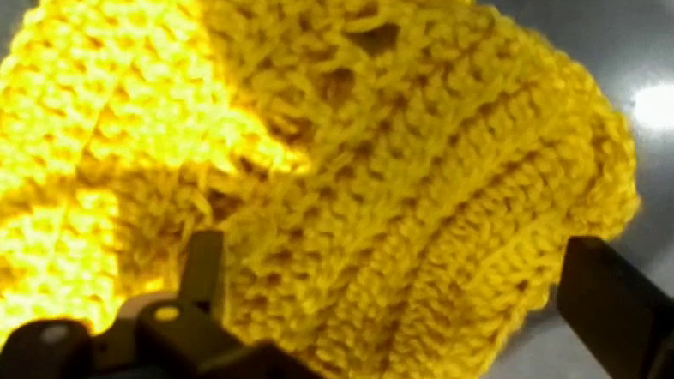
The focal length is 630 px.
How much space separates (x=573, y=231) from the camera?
19.4 cm

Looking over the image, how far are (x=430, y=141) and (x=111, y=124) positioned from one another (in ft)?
0.275

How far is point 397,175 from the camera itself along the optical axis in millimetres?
170

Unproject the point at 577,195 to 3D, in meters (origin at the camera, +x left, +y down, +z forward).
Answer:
(-0.070, 0.002, 0.191)

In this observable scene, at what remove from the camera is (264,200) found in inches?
6.65

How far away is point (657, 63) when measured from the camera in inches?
8.43

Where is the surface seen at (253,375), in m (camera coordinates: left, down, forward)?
(0.012, 0.027, 0.090)

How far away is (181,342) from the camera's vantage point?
0.344 feet

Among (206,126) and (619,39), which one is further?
(619,39)

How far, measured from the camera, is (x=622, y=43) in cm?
21.2

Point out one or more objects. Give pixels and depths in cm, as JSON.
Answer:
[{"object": "yellow cloth", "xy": [289, 130], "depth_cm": 16.5}]

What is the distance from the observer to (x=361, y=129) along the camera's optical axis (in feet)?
0.542

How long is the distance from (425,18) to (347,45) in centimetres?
2.0

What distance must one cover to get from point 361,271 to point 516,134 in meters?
0.058

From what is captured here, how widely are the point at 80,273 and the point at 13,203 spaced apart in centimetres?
2.5

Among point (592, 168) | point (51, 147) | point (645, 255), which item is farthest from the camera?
point (645, 255)

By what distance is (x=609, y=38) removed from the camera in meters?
0.212

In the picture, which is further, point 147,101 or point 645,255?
point 645,255
